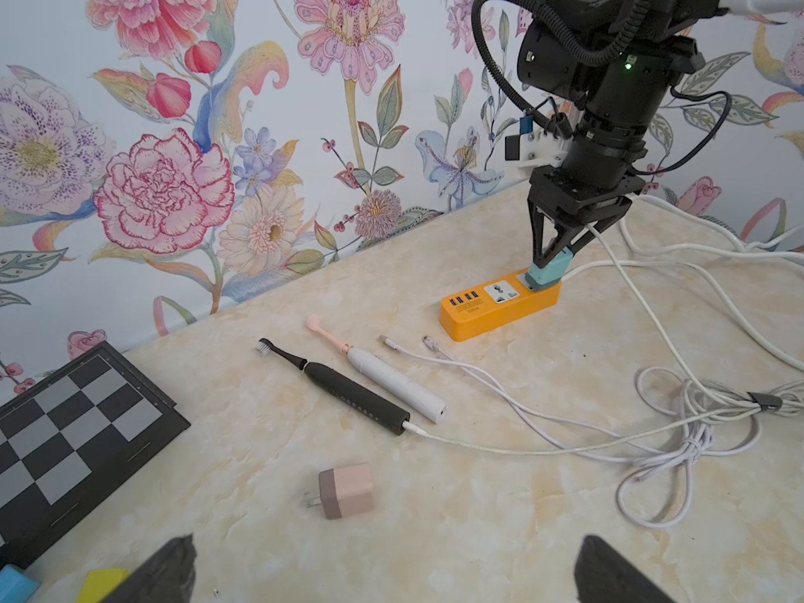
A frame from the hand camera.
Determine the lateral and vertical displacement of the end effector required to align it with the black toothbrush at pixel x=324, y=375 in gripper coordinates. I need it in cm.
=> In the gripper's frame, pointing the fingers straight at the black toothbrush at pixel x=324, y=375 calls for a shift of 6.9 centimetres to the left and 14.2 centimetres down.
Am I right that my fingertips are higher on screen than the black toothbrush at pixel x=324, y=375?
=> No.
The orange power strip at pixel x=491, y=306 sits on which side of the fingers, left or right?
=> That's right.
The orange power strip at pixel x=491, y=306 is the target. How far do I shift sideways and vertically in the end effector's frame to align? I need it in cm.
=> It's 12.8 centimetres to the right and 9.5 centimetres down in the gripper's frame.
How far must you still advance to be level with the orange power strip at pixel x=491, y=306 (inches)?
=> 15.1 inches more.
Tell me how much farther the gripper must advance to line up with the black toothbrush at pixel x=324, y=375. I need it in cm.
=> Estimated 30.9 centimetres.
